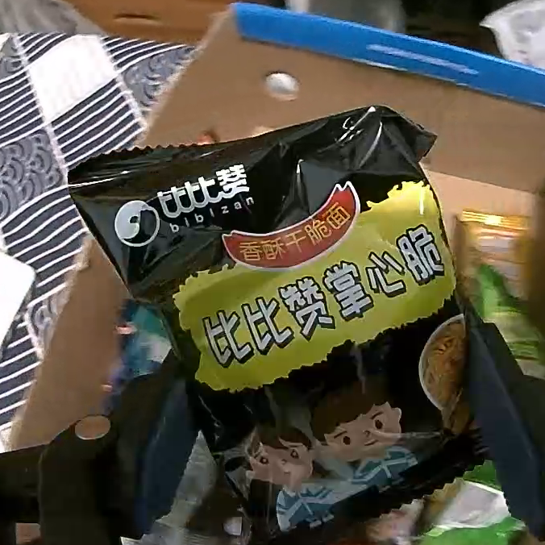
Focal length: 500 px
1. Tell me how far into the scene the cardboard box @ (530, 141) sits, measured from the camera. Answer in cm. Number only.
28.3
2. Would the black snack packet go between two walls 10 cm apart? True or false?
true
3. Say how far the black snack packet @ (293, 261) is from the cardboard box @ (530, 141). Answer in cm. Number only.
22.4
